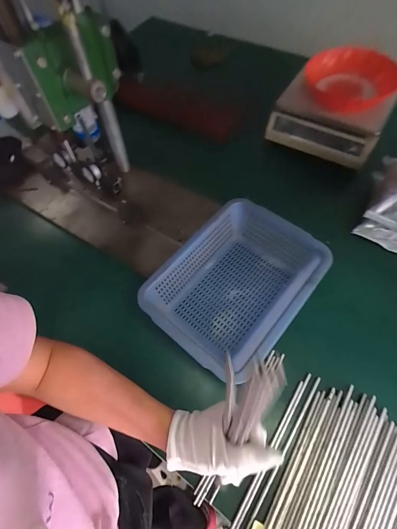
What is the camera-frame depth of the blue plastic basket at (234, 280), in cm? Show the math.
Edges: (294, 225), (182, 348)
Physical size across the view ≈ 32.6 cm
Apparent size = √((294 - 182)² + (348 - 225)²) = 166 px
Focal length ≈ 260 px
Distance from the camera = focal length × physical size / apparent size = 260 × 32.6 / 166 = 51.1 cm
